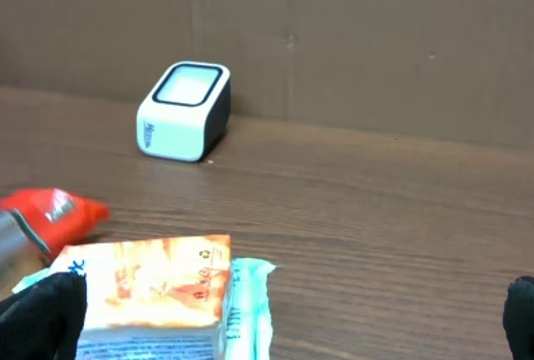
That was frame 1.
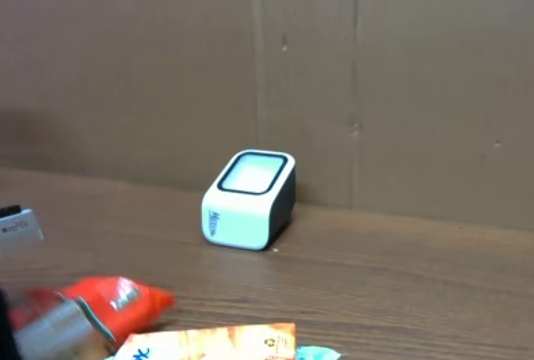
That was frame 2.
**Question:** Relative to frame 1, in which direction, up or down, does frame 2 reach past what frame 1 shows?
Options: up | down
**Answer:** up

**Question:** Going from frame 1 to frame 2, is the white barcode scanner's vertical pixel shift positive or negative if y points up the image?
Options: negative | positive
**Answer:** negative

